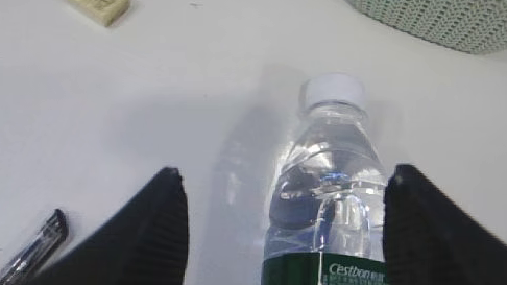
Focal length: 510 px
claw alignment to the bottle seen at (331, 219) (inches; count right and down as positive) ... (0.8, 2.8)
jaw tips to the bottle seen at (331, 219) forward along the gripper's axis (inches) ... 2.7
